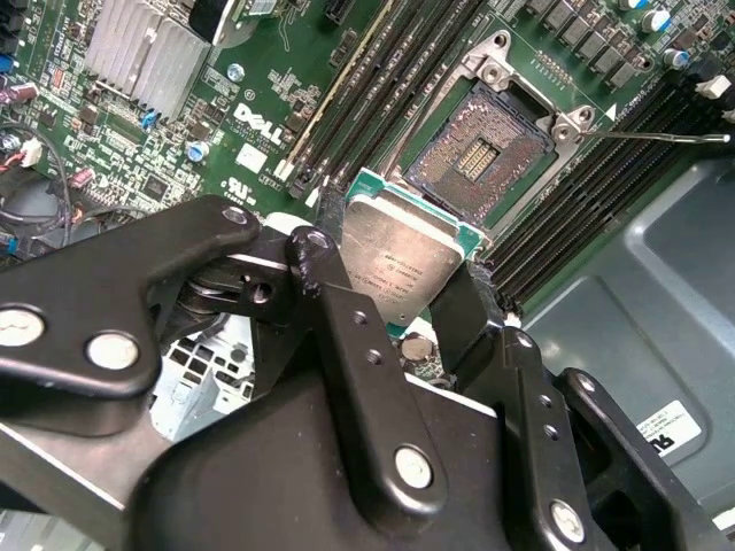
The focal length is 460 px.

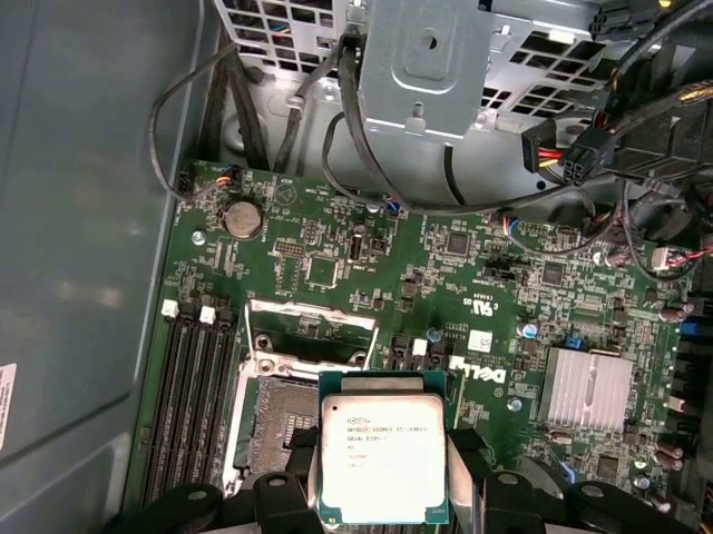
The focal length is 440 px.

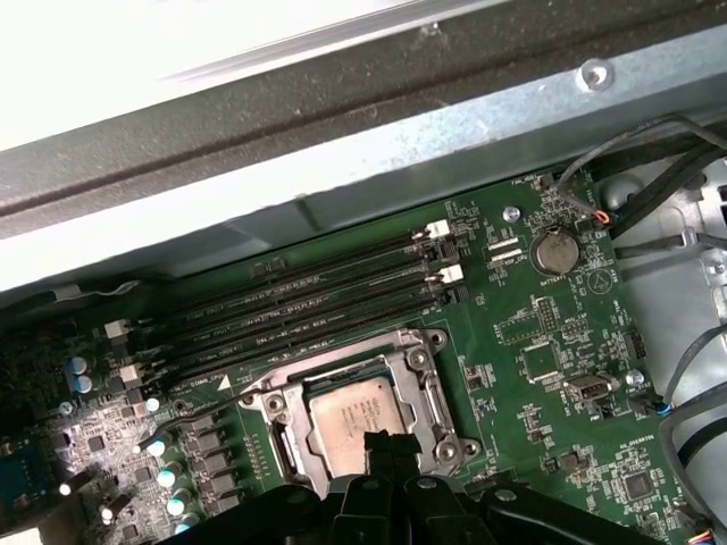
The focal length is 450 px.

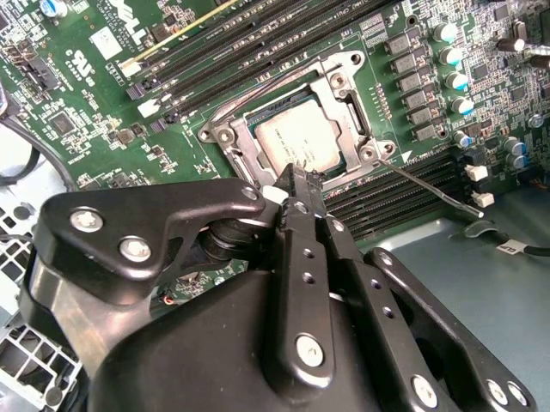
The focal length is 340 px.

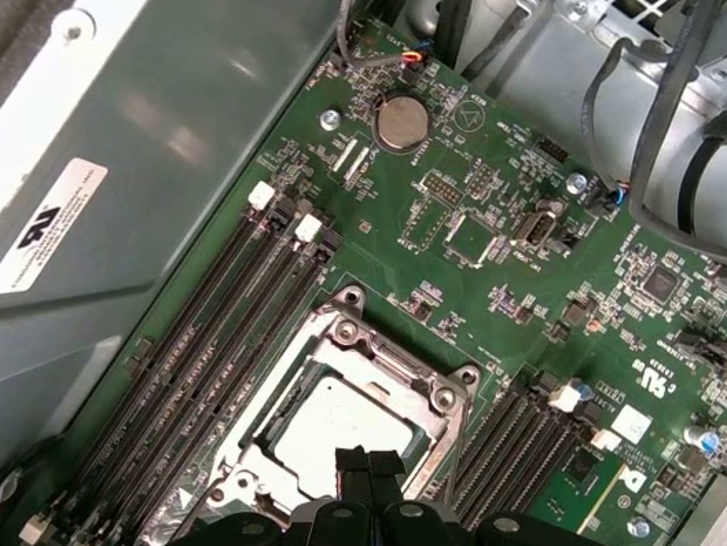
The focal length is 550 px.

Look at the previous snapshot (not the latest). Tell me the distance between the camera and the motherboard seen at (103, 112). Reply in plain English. Roughly 0.197 meters.
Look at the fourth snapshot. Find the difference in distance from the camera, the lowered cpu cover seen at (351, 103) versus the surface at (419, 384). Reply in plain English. The gap is 0.122 meters.
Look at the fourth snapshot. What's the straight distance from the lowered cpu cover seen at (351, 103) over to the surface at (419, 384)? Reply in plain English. roughly 0.153 meters
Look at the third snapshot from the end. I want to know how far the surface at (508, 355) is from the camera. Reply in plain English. It's about 0.217 meters away.
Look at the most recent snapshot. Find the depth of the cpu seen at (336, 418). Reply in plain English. Somewhere near 0.208 meters.
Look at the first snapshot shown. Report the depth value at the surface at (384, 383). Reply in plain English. 0.075 meters from the camera.
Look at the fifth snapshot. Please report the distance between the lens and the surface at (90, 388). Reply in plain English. About 0.207 meters.
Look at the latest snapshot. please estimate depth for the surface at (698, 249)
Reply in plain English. That's 0.219 meters.
